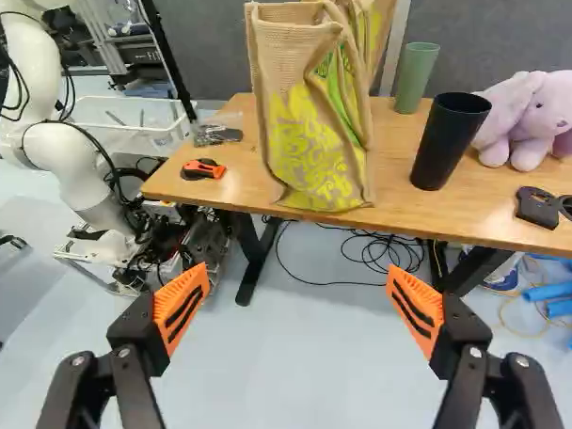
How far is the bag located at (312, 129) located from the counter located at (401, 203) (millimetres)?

252 mm.

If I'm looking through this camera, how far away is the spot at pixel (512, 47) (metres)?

0.622 m.

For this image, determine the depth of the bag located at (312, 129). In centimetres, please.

30.9 cm.

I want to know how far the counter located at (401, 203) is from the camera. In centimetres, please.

44.0 cm.

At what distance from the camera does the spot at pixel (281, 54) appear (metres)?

0.229 m.

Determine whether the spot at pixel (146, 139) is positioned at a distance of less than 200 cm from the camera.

Yep.

